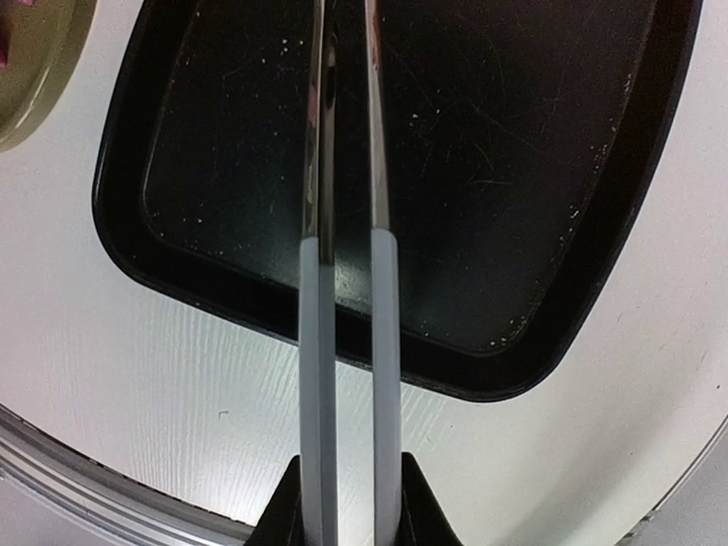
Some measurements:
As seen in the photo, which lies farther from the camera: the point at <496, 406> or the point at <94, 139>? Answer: point at <496, 406>
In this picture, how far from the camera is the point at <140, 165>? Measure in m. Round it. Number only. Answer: 0.17
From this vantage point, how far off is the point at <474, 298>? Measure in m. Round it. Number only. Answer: 0.19
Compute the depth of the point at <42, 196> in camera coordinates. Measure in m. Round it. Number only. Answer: 0.18
